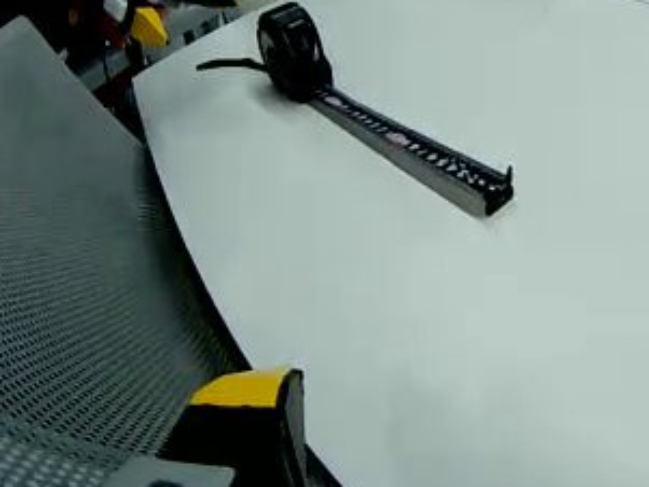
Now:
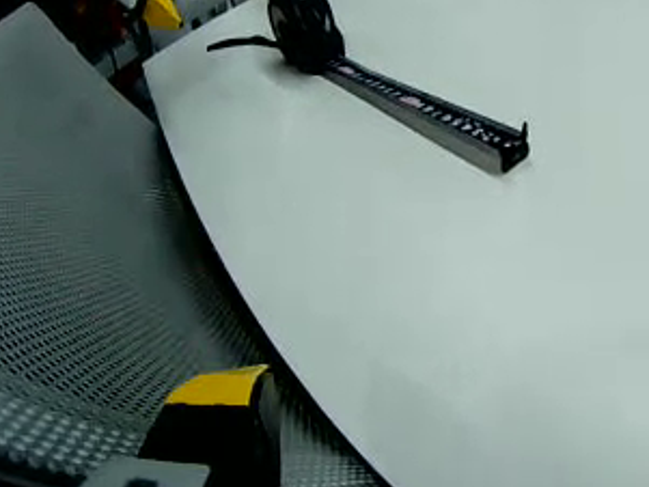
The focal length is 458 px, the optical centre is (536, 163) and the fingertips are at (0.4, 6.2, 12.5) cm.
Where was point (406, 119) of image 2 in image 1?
[392, 156]
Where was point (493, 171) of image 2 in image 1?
[477, 214]
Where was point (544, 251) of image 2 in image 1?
[526, 294]
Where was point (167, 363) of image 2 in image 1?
[156, 399]
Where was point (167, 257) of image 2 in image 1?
[158, 293]
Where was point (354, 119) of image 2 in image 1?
[341, 153]
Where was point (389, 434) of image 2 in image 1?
[369, 467]
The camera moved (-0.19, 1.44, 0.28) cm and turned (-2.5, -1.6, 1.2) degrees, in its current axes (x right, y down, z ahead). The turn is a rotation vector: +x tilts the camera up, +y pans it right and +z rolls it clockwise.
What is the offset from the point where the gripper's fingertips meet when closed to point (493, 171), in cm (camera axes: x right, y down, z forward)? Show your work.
Same point in image 1: (477, 214)
Lens distortion: small
Without the rotation = (477, 214) rotated by (2.5, 1.6, -1.2) degrees = (491, 195)
Parallax in y = 195 - 171 = 24 px
Pixels from centre = 195 - 163 = 32 px
Depth = (focal length × move down - pixels from centre × move ahead) / parallax = (458 × 1.44 - 32 × 0.28) / 24 = (659.52 - 8.96) / 24 = 650.56 / 24 = 27.1 cm
Right of the camera = (x - centre x) × depth / focal length = (493 - 536) × 27.1 / 458 = -2.5 cm
Down from the camera = (y - centre y) × depth / focal length = (171 - 163) × 27.1 / 458 = 0.5 cm
From the fingertips = (right, down, depth) - fingertips = (-2.5, 0.5, 27.1) - (0.4, 6.2, 12.5) = (-2.9, -5.7, 14.6) cm
Between the fingers? no
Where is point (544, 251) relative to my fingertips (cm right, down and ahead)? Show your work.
Same point in image 1: (526, 294)
Lens distortion: too large to triangulate
Estimated depth ≈ 23.3 cm
Right of the camera = (x - centre x) × depth / focal length = (544 - 536) × 23.3 / 458 = 0.4 cm
Down from the camera = (y - centre y) × depth / focal length = (251 - 163) × 23.3 / 458 = 4.5 cm
From the fingertips = (right, down, depth) - fingertips = (0.4, 4.5, 23.3) - (0.4, 6.2, 12.5) = (0.0, -1.7, 10.8) cm
Between the fingers? no
